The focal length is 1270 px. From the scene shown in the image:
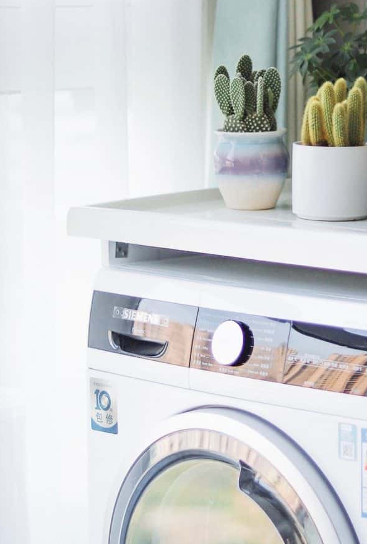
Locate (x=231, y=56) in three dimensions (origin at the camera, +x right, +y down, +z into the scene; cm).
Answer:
(9, -39, 227)

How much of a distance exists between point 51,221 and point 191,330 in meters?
0.38

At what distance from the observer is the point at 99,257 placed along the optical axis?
85.0 inches

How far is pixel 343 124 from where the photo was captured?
1.82m

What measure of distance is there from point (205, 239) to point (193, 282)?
0.22ft

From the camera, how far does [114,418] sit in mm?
1882

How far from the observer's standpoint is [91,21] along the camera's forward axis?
82.9 inches

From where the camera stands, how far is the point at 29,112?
6.52 ft

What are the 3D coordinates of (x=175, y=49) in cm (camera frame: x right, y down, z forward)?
(-1, -39, 221)

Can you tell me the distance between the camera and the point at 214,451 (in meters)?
1.72

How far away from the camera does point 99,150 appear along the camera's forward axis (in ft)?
6.98

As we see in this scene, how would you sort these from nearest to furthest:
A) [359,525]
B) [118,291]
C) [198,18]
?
[359,525], [118,291], [198,18]

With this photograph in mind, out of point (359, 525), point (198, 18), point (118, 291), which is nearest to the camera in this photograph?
point (359, 525)

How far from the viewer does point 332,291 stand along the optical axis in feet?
5.64

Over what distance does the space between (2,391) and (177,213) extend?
0.40 meters

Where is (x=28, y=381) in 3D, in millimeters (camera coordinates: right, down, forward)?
(-249, 177, 2053)

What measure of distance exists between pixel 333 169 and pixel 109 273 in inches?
14.6

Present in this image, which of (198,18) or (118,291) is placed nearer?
(118,291)

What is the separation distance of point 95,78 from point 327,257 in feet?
2.13

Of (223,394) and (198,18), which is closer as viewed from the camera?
(223,394)

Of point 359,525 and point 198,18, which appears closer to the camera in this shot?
point 359,525

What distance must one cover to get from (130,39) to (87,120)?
0.16 metres

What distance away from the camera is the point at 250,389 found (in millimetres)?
1702
